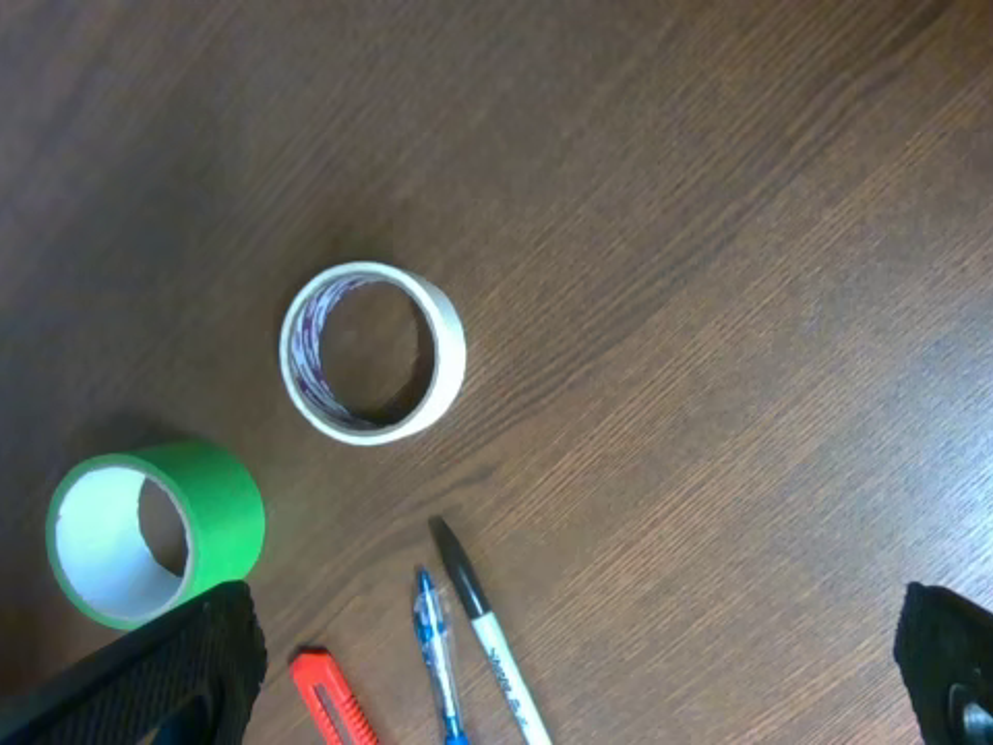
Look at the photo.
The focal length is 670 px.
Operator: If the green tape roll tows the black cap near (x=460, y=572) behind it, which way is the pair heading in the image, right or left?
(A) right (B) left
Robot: B
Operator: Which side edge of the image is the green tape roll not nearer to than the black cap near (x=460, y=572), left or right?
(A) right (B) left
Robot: A
